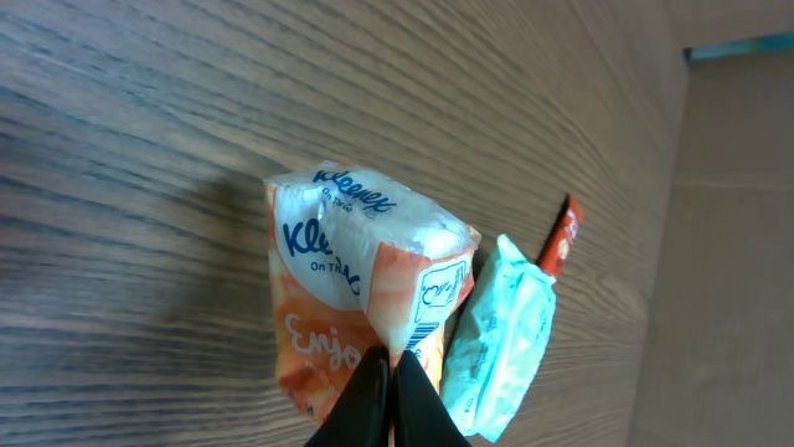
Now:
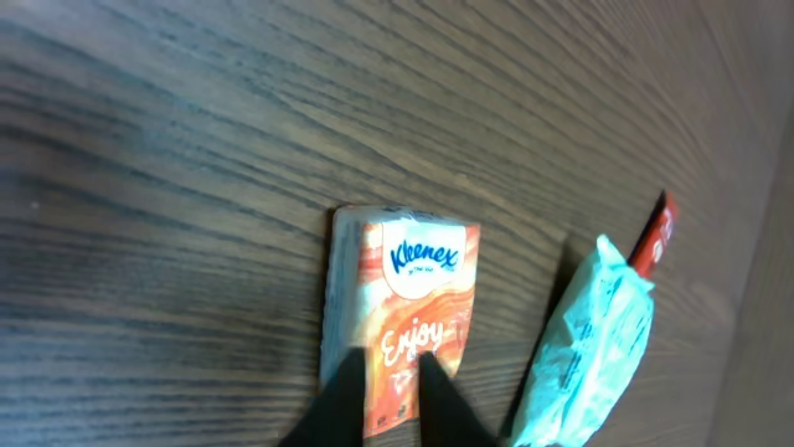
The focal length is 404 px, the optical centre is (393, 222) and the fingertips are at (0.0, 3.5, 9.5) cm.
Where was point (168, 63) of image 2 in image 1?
[41, 76]
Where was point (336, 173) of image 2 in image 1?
[229, 180]
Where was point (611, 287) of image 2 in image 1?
[513, 282]
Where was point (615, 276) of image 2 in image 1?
[517, 271]
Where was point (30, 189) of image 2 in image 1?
out of view
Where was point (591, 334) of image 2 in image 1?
[496, 326]
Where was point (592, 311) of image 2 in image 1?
[496, 304]
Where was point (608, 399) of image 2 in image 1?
[518, 387]
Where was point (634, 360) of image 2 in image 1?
[540, 349]
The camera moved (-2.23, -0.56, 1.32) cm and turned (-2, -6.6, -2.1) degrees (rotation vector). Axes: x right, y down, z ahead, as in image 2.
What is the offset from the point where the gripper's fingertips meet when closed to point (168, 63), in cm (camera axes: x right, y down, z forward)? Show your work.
Match in image 1: (41, 76)
Lens distortion: small
With the camera's turn undone = (41, 76) rotated by (2, 6.6, 2.1) degrees = (117, 62)
Parallax in x = 117 - 168 = -51 px
Pixels from centre = 117 - 393 = -276 px
Depth = (focal length × move right - pixels from centre × move ahead) / parallax = (404 × (-2.23) - (-276) × 1.32) / (-51) = (-900.92 - (-364.32)) / (-51) = -536.6 / (-51) = 10.5 cm
Right of the camera = (x - centre x) × depth / focal length = (168 - 393) × 10.5 / 404 = -5.8 cm
Down from the camera = (y - centre y) × depth / focal length = (63 - 222) × 10.5 / 404 = -4.1 cm
From the fingertips = (right, down, depth) - fingertips = (-5.8, -4.1, 10.5) - (0.0, 3.5, 9.5) = (-5.8, -7.6, 1.0) cm
Between the fingers? no
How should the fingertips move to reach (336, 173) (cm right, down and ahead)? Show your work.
Match in image 1: (229, 180)
Lens distortion: small
With the camera's turn undone = (229, 180) rotated by (2, 6.6, 2.1) degrees = (282, 163)
Parallax in x = 282 - 336 = -54 px
Pixels from centre = 282 - 393 = -111 px
Depth = (focal length × move right - pixels from centre × move ahead) / parallax = (404 × (-2.23) - (-111) × 1.32) / (-54) = (-900.92 - (-146.52)) / (-54) = -754.4 / (-54) = 14.0 cm
Right of the camera = (x - centre x) × depth / focal length = (336 - 393) × 14.0 / 404 = -2.0 cm
Down from the camera = (y - centre y) × depth / focal length = (173 - 222) × 14.0 / 404 = -1.7 cm
From the fingertips = (right, down, depth) - fingertips = (-2.0, -1.7, 14.0) - (0.0, 3.5, 9.5) = (-2.0, -5.2, 4.5) cm
Between the fingers? no
